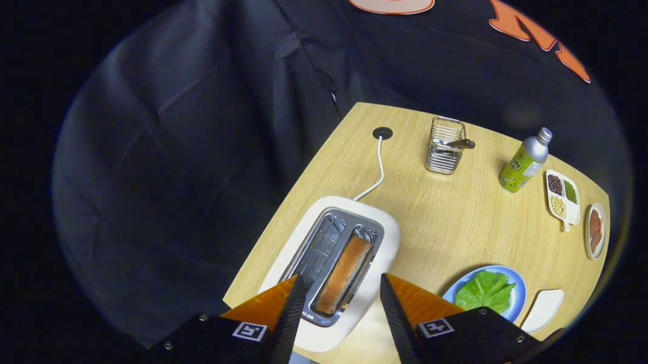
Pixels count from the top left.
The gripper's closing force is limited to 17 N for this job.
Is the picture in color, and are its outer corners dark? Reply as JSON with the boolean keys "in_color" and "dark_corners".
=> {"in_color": true, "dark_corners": true}
Which object lies further away from the lens, the white toaster at pixel (387,231) or the wooden table at pixel (451,224)?
=> The wooden table
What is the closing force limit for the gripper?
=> 17 N
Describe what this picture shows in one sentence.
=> A gripper reaches toward a white toaster holding a slice of bread on a light wooden table, with a bottle, a wire basket and dishes of food nearby.
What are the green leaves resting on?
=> A blue and white plate
